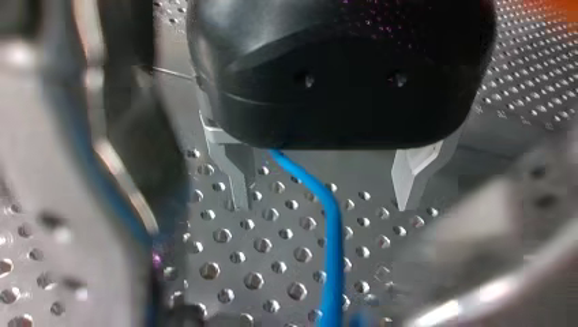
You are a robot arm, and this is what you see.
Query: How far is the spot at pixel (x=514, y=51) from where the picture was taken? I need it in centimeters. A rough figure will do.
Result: about 42 cm
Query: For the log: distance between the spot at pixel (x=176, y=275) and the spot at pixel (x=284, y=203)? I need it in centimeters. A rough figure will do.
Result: about 7 cm
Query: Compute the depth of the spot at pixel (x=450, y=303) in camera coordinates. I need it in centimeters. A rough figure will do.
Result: about 20 cm
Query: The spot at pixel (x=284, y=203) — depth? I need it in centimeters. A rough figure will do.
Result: about 22 cm
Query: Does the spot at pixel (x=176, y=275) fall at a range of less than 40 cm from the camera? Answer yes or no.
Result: yes
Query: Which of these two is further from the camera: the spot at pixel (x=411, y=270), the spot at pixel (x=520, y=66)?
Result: the spot at pixel (x=520, y=66)
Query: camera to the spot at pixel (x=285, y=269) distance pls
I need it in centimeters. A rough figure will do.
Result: about 19 cm
